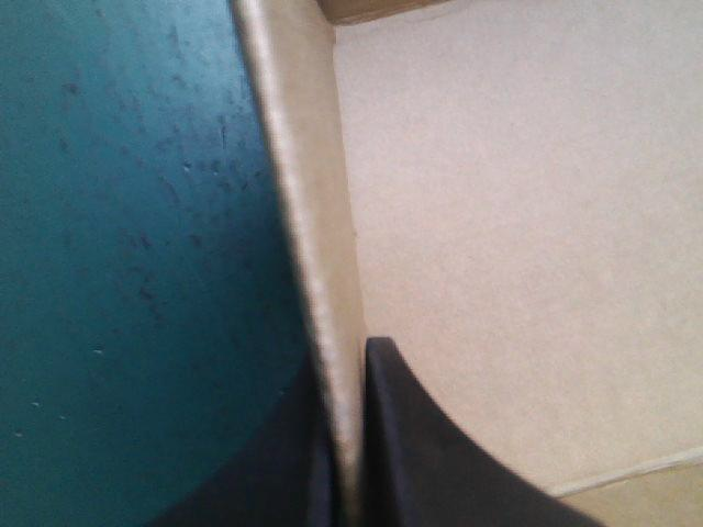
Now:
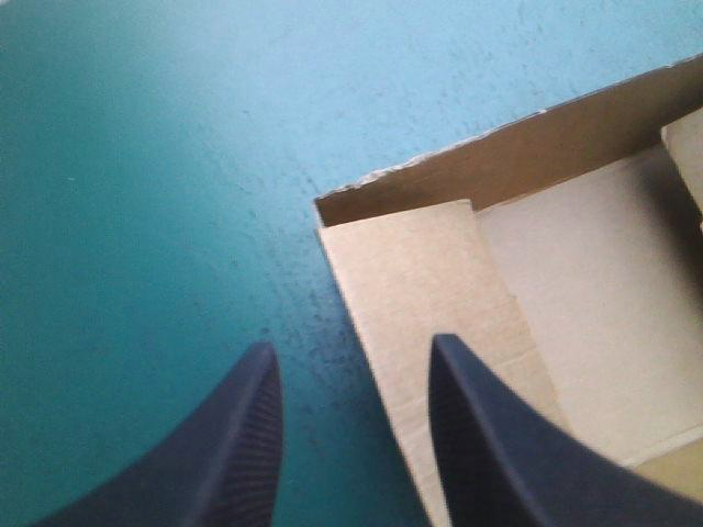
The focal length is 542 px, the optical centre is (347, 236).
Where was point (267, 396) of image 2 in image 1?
on the gripper
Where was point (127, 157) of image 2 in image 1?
out of view
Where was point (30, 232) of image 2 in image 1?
out of view
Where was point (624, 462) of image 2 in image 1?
[629, 380]
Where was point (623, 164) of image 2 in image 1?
out of view
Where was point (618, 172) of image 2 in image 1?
out of view
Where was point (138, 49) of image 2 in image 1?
out of view
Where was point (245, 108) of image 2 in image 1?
out of view
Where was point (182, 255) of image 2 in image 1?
out of view
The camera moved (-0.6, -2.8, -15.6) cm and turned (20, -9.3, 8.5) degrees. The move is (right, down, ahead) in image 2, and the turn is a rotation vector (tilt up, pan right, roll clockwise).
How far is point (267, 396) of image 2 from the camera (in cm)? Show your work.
Same point in image 1: it moves with the camera, so can't triangulate
Depth by eye ≈ 10.0 cm
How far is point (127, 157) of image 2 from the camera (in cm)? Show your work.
Same point in image 1: out of view, so can't triangulate
Depth by eye ≈ 39.6 cm
